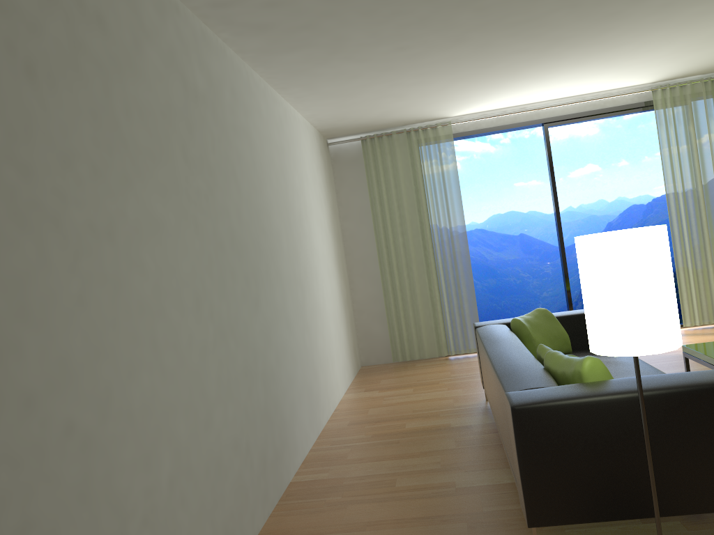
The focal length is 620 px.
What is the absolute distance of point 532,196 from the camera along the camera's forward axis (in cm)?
1286

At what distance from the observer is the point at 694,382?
91.6 inches

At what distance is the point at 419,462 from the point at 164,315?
79.4 inches

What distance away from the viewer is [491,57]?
4720 mm

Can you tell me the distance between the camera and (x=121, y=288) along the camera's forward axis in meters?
2.08

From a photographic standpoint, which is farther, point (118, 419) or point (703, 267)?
point (703, 267)

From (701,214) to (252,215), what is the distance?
513 centimetres

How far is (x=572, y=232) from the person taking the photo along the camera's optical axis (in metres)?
12.7

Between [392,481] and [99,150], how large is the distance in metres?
2.38

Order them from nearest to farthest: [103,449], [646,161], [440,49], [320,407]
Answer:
[103,449] → [440,49] → [320,407] → [646,161]

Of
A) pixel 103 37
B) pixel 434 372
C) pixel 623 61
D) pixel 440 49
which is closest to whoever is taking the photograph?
pixel 103 37

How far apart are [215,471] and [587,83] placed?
524 cm

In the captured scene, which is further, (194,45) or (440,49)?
(440,49)

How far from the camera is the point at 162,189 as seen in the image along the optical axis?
8.21 ft

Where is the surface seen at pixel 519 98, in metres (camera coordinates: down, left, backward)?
(-1.73, -1.66, -6.32)

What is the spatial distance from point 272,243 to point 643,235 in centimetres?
258

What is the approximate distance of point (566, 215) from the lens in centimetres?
1274

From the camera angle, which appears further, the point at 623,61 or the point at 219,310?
the point at 623,61

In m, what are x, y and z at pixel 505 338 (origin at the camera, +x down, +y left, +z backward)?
(0.45, -0.94, -3.91)

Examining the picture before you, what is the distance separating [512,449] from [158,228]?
5.79ft

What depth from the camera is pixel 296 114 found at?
5.47m

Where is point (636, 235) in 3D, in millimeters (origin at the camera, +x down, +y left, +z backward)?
(-101, -874, -1930)

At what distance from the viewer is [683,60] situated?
5.73 metres
